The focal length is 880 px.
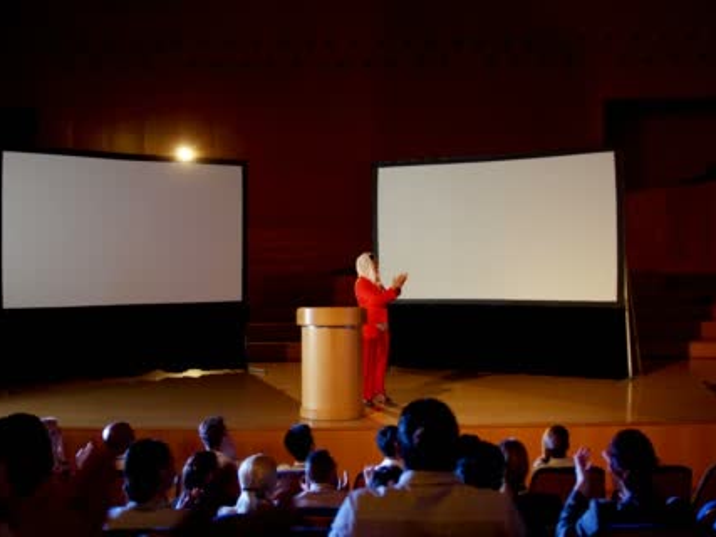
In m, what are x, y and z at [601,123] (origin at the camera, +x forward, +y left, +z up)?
(12.41, -3.38, 2.02)

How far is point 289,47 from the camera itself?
12359 millimetres

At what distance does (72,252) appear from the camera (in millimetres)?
8165

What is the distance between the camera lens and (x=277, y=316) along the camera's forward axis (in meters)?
11.2

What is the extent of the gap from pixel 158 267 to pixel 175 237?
13.7 inches

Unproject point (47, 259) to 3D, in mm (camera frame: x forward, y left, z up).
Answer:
(7992, 2860, 85)

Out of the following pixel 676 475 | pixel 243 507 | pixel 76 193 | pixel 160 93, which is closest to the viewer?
pixel 243 507

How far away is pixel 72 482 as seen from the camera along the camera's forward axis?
1.50 meters

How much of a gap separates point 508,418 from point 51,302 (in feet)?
14.3

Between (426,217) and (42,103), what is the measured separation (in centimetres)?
586

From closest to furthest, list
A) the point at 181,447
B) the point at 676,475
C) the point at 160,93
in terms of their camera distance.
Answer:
the point at 676,475 → the point at 181,447 → the point at 160,93

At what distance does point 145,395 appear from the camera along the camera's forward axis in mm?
7671

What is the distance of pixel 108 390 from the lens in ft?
26.4

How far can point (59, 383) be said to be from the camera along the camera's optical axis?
28.1 feet

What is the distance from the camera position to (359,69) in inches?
491

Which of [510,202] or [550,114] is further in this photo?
[550,114]

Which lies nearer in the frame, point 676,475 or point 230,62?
point 676,475

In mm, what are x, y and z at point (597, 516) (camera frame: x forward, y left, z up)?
(2596, -697, -720)

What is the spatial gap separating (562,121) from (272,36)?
4.21m

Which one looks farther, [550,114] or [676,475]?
[550,114]

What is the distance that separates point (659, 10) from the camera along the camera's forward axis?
1214cm

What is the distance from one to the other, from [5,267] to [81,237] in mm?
773

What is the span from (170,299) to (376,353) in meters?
2.68
